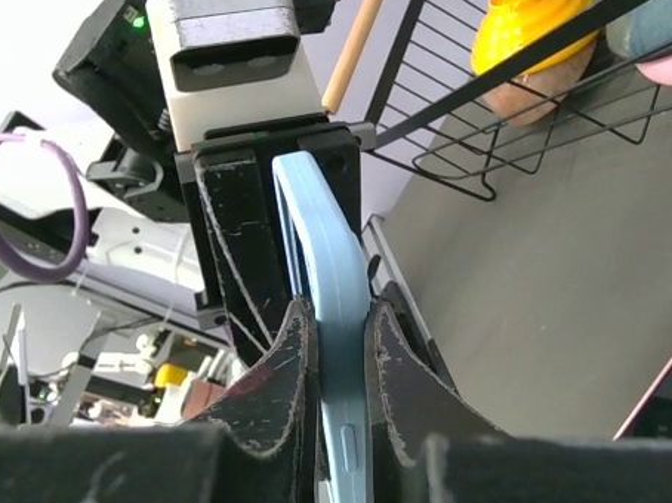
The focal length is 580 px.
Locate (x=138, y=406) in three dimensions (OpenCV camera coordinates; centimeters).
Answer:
(-50.1, 39.2, 150.5)

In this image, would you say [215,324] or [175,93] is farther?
[215,324]

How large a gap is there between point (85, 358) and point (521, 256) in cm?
71.4

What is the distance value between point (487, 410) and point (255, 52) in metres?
0.374

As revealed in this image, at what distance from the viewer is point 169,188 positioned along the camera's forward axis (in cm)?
33.8

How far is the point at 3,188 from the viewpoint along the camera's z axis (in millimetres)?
467

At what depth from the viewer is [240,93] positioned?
0.711ft

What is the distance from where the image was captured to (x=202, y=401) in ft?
3.077

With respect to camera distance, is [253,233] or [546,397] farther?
[546,397]

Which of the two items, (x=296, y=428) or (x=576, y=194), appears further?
(x=576, y=194)

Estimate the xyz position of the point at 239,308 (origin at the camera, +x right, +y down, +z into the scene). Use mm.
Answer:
(-41, 24, 248)

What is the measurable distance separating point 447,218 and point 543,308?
0.797 ft

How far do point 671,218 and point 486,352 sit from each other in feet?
0.638

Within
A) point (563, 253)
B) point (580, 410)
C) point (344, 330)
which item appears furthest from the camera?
point (563, 253)

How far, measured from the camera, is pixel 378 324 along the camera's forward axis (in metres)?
0.123

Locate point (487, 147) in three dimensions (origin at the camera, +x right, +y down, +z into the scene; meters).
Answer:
(0.174, -0.119, 0.652)

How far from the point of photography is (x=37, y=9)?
74.2cm

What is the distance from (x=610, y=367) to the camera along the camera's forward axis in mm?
369

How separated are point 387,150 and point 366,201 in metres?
0.090

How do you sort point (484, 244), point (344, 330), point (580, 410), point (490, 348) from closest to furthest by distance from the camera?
point (344, 330)
point (580, 410)
point (490, 348)
point (484, 244)

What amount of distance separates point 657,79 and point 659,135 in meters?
0.045

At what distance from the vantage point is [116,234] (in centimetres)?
55.1

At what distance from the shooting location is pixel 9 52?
2.502 ft
